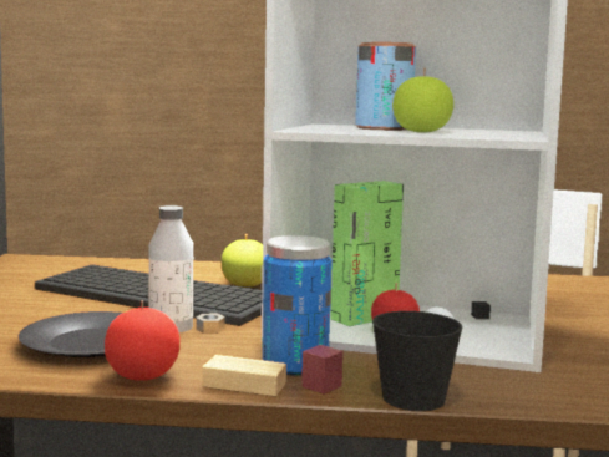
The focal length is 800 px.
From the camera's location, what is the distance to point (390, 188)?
1037 millimetres

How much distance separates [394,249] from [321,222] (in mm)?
139

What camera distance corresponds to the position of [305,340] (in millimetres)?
873

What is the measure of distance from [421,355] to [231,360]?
20.7 centimetres

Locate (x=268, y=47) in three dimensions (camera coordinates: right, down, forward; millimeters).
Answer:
(-42, -211, 931)

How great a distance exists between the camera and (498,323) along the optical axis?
1069 millimetres

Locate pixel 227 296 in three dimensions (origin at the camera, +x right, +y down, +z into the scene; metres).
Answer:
(-0.109, 0.096, 1.130)

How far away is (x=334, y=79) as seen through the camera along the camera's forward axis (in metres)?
1.116

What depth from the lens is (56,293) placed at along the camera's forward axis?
46.51 inches

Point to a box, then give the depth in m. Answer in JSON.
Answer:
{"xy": [365, 247], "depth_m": 1.028}

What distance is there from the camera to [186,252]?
100.6 centimetres

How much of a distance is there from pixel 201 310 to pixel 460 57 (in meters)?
0.482

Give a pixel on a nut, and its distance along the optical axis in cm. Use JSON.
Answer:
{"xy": [209, 323], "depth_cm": 101.6}

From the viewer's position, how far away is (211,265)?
1384 mm

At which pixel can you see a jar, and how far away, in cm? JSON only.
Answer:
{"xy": [295, 299], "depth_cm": 86.3}

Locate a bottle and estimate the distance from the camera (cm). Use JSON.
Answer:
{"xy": [172, 269], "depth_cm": 100.0}

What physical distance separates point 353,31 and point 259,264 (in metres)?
0.371

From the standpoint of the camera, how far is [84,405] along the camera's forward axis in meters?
0.815
